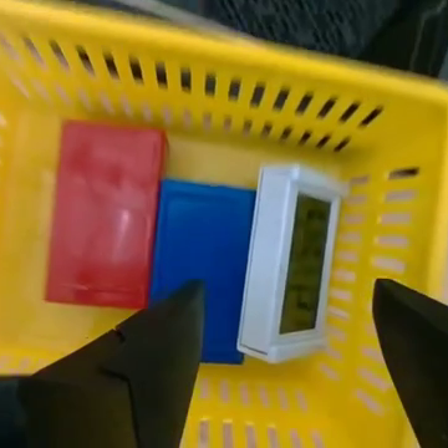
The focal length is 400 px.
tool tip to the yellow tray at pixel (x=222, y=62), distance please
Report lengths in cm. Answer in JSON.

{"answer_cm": 6.4}

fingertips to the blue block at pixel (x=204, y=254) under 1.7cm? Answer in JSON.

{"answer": false}

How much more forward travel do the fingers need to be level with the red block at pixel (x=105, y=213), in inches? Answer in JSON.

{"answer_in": 1.3}

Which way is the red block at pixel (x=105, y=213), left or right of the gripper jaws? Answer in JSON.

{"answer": "left"}

